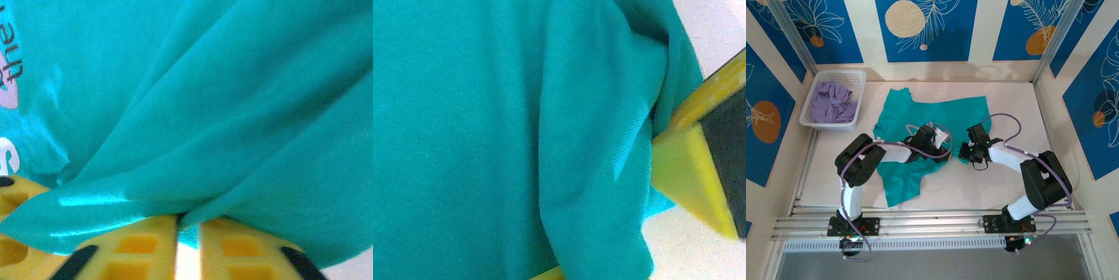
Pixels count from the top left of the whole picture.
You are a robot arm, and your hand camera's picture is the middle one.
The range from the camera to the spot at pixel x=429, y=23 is 0.12 m.
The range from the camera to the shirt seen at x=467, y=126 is 0.11 m.
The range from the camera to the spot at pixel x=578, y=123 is 0.11 m.
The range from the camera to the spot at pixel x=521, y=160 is 0.12 m.
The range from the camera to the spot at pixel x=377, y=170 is 0.10 m.
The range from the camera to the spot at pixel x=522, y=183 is 0.11 m.
